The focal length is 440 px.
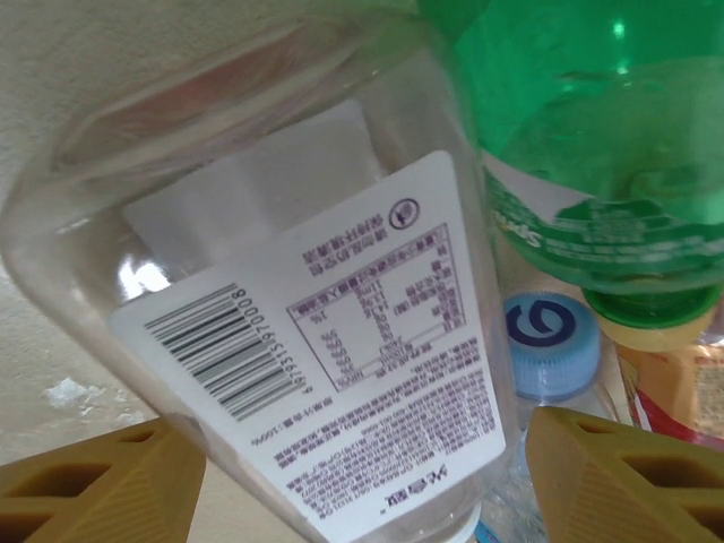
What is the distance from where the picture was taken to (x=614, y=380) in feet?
0.629

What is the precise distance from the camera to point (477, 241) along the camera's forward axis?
76mm

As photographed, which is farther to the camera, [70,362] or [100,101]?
[70,362]

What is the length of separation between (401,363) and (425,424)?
2.4 centimetres

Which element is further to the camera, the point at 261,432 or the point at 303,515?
the point at 303,515

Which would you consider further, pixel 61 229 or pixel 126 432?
pixel 126 432

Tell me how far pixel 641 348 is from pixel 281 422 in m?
0.097

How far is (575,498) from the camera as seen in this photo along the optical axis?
0.073 meters

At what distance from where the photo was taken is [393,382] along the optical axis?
87mm

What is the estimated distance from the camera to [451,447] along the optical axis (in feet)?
0.353

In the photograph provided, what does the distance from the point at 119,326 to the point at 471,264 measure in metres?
0.055

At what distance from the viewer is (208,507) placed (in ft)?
0.510

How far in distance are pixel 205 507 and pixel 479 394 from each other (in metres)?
0.113

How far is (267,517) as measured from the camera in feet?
0.563

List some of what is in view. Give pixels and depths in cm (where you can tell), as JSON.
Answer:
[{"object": "blue cap", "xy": [549, 339], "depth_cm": 12.1}, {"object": "white barcode label", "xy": [328, 339], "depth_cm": 7.4}, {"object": "green bottle", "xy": [588, 147]}]

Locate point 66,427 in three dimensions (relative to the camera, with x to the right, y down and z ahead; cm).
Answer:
(-7.7, 4.2, 11.5)

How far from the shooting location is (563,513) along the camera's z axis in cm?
7.8

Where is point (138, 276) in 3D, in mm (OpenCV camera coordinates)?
(-28, 1, 57)
